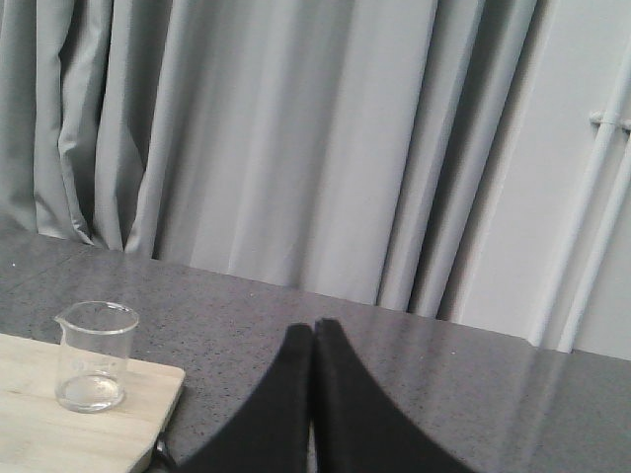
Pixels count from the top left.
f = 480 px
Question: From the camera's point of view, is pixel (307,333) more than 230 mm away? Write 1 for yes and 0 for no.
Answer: 0

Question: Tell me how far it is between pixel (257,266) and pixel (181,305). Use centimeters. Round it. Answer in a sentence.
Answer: Taking depth into account, pixel (257,266) and pixel (181,305) are 17 cm apart.

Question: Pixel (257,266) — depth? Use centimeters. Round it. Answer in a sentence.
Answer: The distance between the lens and pixel (257,266) is 74 cm.

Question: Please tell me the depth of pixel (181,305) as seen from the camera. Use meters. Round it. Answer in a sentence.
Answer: Pixel (181,305) lies at roughly 0.59 m from the camera.

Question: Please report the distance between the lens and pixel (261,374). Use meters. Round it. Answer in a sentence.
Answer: Along the camera's viewing axis, pixel (261,374) is 0.47 m out.

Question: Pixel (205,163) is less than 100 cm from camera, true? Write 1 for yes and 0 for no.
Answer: 1

